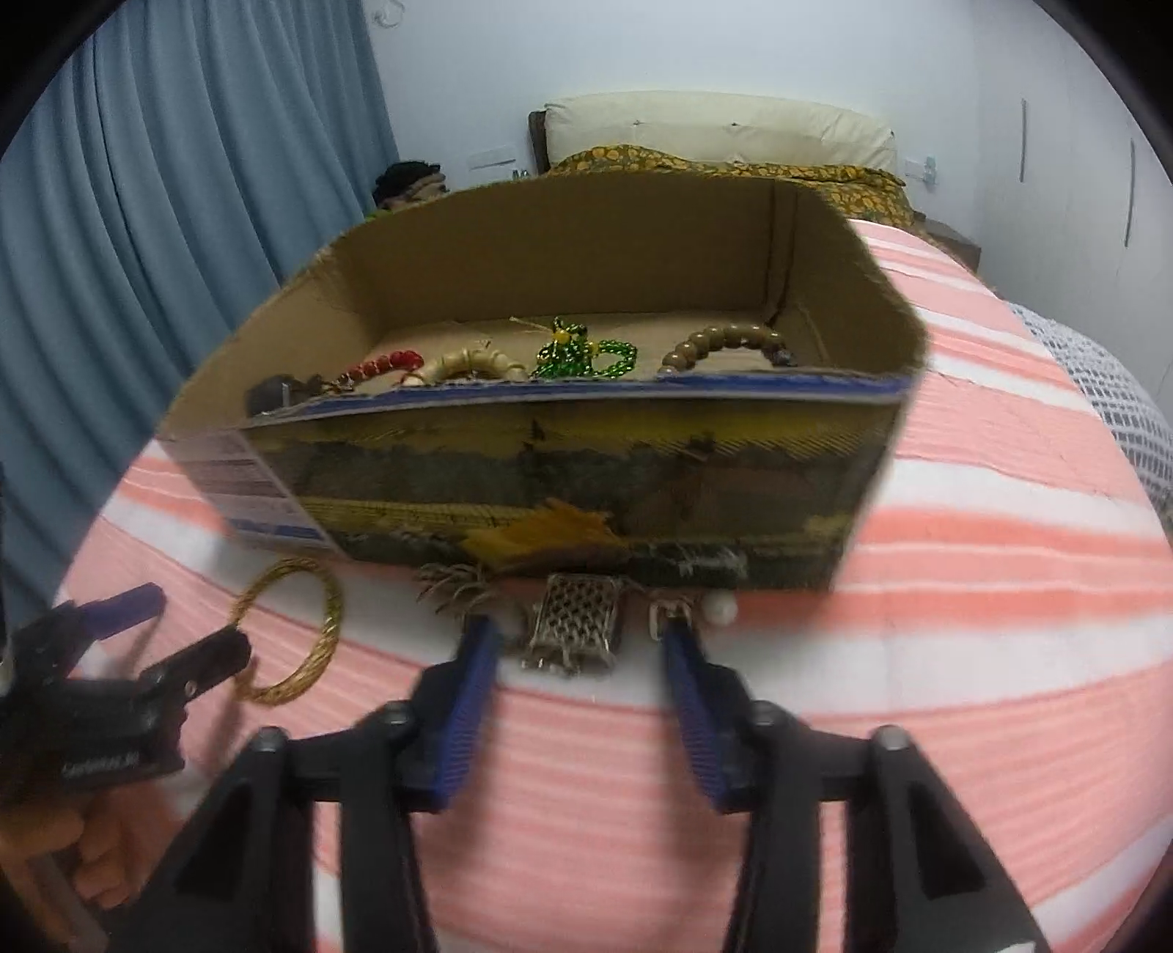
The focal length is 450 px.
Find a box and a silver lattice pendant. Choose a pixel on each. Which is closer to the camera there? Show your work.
Box: at (731, 471), depth ~ 9.9 cm
Silver lattice pendant: at (576, 630), depth ~ 13.5 cm
Comparison: 9.9 < 13.5
Answer: box
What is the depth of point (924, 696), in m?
0.10
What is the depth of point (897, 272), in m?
0.30
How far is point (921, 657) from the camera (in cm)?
11.2
